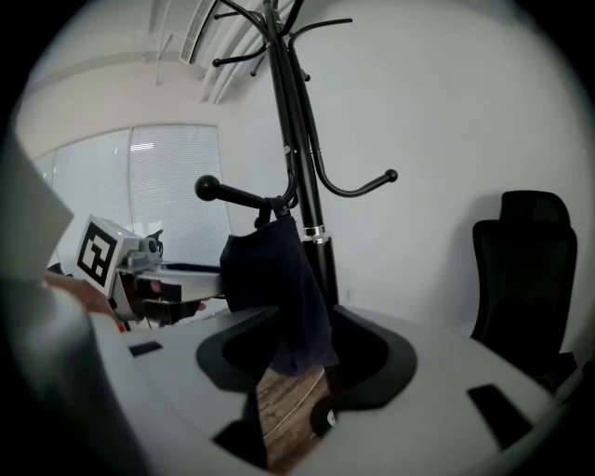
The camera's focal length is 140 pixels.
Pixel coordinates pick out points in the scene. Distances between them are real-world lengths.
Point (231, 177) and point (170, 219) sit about 0.87 metres from each other.
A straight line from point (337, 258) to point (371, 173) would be 0.60 metres long.
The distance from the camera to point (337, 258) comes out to 0.98 metres.
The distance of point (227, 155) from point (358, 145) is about 1.58 metres.
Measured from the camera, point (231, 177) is 1.57 metres away.
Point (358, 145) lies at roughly 0.68 metres from the camera.
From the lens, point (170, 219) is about 1.22 metres away.
